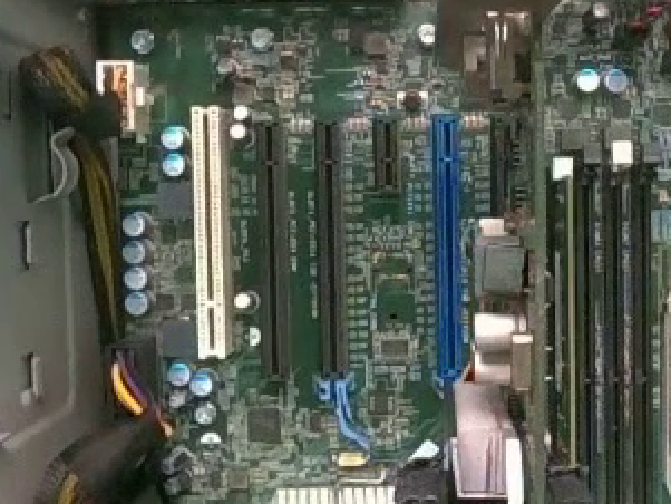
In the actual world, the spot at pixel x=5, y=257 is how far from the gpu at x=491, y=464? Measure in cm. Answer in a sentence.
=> The spot at pixel x=5, y=257 and the gpu at x=491, y=464 sit about 16.2 centimeters from each other.
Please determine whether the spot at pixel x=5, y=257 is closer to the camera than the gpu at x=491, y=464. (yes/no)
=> no
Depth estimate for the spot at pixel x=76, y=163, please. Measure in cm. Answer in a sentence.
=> The estimated depth of the spot at pixel x=76, y=163 from the camera is 29.1 centimeters.
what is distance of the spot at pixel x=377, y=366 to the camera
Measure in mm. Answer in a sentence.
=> In camera coordinates, the spot at pixel x=377, y=366 has a depth of 311 millimeters.
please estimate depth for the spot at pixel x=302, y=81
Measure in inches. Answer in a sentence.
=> The range from the camera to the spot at pixel x=302, y=81 is 12.2 inches.
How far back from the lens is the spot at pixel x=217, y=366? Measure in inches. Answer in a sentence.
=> From the lens, the spot at pixel x=217, y=366 is about 12.4 inches away.
